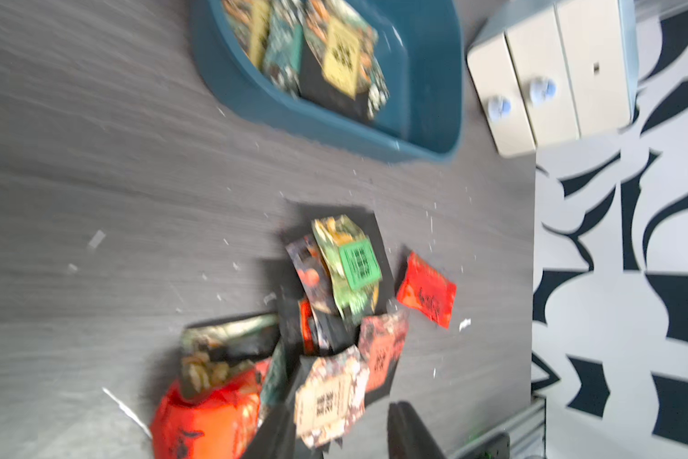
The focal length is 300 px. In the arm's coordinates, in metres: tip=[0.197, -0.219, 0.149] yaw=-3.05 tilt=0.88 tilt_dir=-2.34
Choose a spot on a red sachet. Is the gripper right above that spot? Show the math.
Red sachet: at (426, 292)
Where the gripper would land: (194, 347)
Gap right in the image ≈ 0.248 m
Gap up in the image ≈ 0.021 m
Image right, in the arm's axes = (cos(yaw), sin(yaw)) = (cos(-3.05), sin(-3.05)) = (-0.996, -0.091)
Image up, in the arm's axes = (-sin(yaw), cos(yaw)) = (0.091, -0.996)
Move = gap right · image right + gap up · image up = 0.248 · (-0.996, -0.091) + 0.021 · (0.091, -0.996) = (-0.245, -0.043) m
New position = tip + move = (0.197, -0.219) + (-0.245, -0.043) = (-0.048, -0.262) m
Length of the move = √((-0.245)² + (-0.043)²) = 0.249 m
Lined up (within 0.02 m)? 0.249 ≥ 0.02, so no
